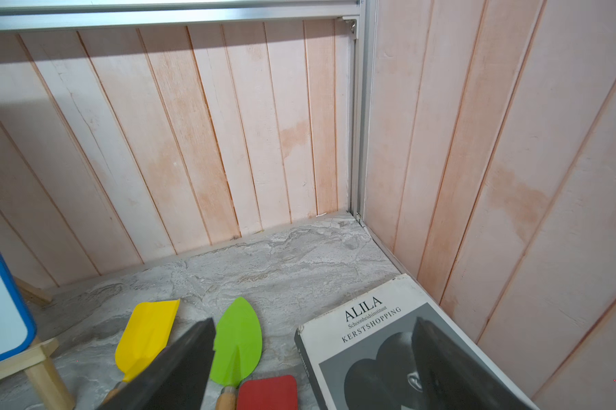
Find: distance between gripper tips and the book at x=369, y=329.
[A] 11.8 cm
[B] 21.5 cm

B

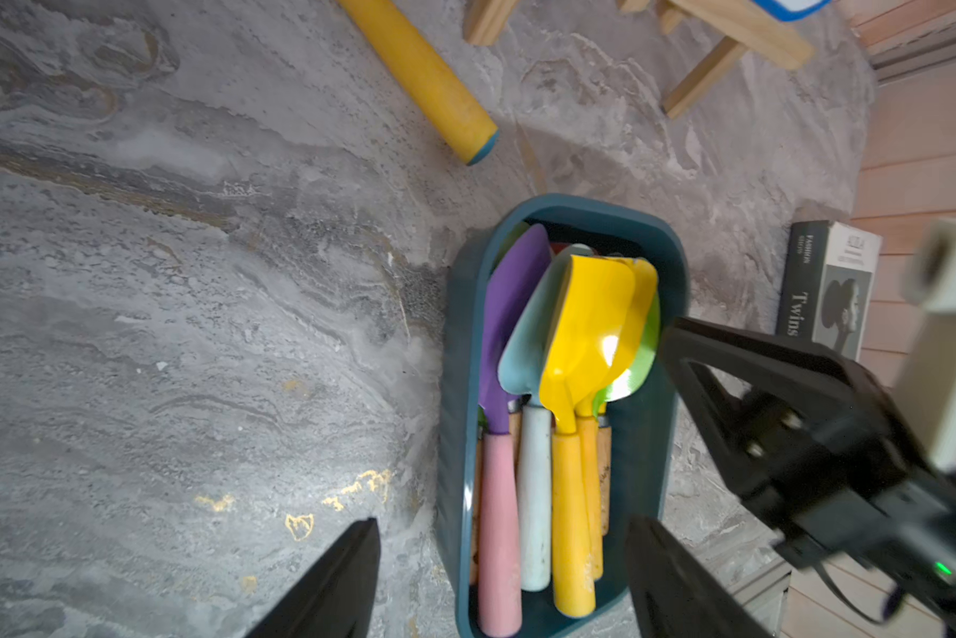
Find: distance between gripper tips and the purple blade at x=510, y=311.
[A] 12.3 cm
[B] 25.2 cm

A

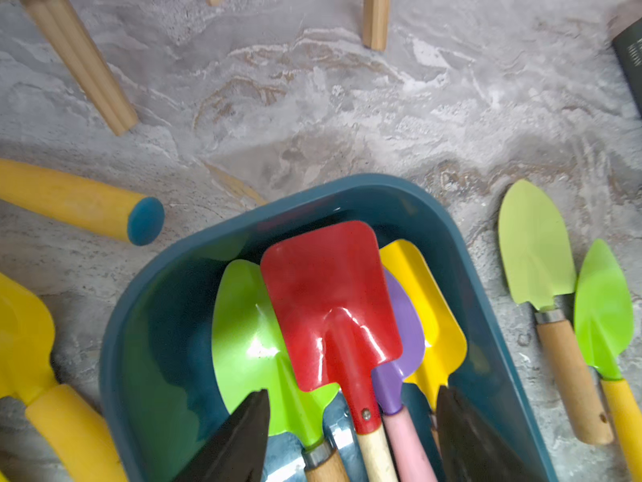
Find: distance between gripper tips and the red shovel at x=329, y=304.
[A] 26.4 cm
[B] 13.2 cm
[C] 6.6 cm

C

